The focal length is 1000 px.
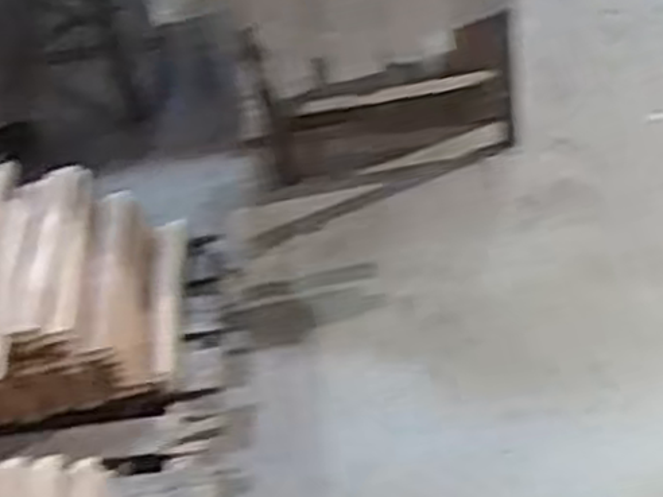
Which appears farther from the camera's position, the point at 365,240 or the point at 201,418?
the point at 365,240

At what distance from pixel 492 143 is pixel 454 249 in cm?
28.7

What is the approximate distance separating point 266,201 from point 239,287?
0.877 ft

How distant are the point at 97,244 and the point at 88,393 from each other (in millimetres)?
321

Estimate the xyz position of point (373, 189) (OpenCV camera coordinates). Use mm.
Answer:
(88, -122, 2075)

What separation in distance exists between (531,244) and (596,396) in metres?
0.39

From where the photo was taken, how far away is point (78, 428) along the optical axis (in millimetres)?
1669

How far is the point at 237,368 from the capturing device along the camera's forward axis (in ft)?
5.92

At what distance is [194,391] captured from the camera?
168.6 cm

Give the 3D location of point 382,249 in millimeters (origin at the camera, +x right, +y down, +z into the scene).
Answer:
(98, 3, 1944)

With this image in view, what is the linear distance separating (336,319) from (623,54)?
2.826 ft

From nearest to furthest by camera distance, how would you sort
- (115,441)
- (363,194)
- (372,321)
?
(115,441) < (372,321) < (363,194)

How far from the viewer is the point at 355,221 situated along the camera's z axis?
1987 mm

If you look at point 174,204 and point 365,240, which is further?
point 174,204

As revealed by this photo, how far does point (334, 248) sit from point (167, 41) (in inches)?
37.75

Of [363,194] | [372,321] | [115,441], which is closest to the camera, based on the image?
[115,441]

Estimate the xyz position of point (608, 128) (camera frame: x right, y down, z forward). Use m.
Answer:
(0.553, -0.239, 1.999)

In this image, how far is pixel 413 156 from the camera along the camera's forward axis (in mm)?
2151

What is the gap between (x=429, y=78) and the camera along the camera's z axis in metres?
2.07

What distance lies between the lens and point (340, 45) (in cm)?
178.7

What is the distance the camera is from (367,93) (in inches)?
84.41

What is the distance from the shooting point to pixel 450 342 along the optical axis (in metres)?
1.76

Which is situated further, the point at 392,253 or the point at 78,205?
the point at 392,253
